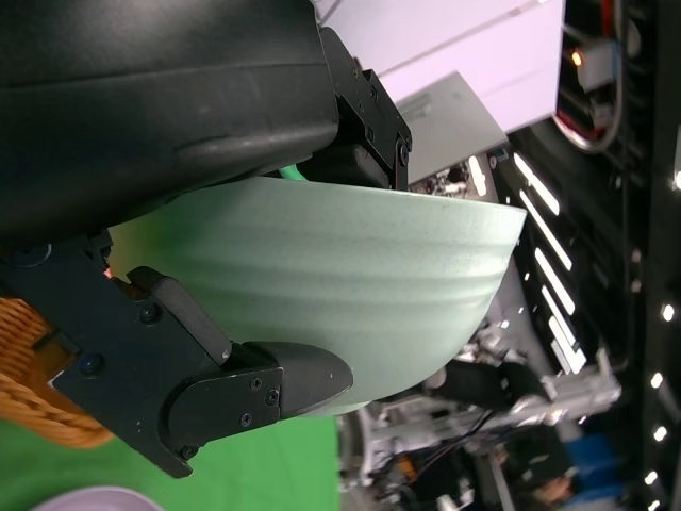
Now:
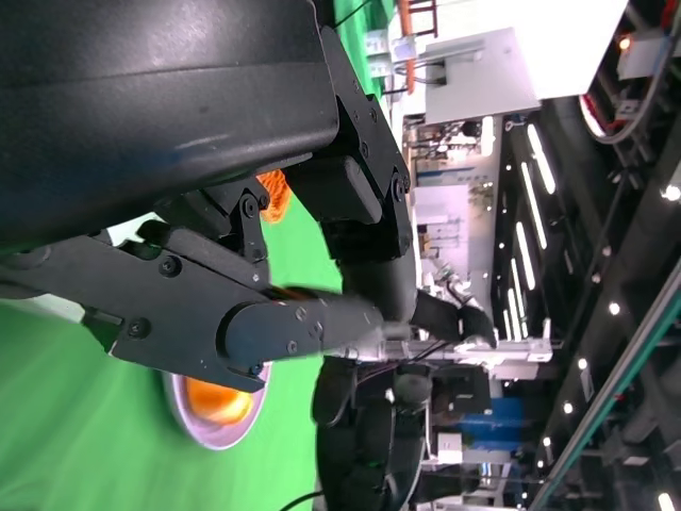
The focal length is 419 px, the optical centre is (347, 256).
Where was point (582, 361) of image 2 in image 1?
[655, 377]
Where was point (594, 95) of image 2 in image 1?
[565, 111]
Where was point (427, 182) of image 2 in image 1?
hidden
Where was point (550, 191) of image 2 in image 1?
[556, 211]
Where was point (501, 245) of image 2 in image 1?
[526, 276]
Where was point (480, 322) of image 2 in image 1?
[526, 378]
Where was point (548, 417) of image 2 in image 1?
[641, 450]
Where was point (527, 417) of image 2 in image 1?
[617, 454]
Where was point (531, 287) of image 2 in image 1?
[571, 311]
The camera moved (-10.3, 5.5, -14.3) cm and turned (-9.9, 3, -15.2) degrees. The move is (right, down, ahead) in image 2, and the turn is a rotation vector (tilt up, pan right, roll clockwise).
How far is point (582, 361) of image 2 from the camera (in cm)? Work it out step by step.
Same point in image 1: (655, 377)
Lens distortion: small
Corrected for the turn = (655, 377) rotated by (9.9, -3, 15.2) degrees = (580, 366)
Parallax in y = 366 - 361 = 5 px, too small to triangulate
Depth: about 539.1 cm
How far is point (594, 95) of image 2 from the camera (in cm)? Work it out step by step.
Same point in image 1: (565, 111)
Lens distortion: small
Corrected for the turn = (565, 111) rotated by (9.9, -3, 15.2) degrees = (592, 95)
Parallax in x = 592 - 594 = -2 px, too small to triangulate
Depth: about 450.6 cm
